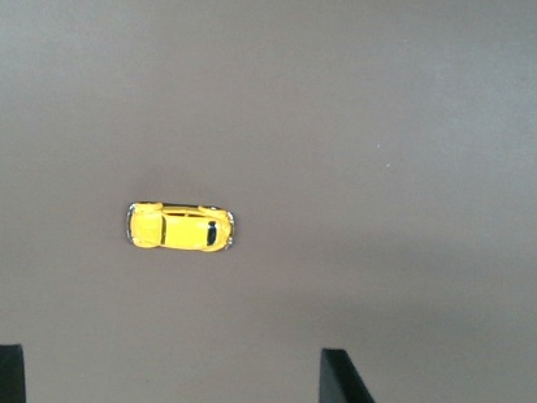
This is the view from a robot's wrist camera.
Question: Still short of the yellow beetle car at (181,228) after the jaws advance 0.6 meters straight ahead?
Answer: no

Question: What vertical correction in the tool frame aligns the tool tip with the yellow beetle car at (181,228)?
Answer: 0.032 meters down

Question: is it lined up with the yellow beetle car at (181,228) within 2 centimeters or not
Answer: no

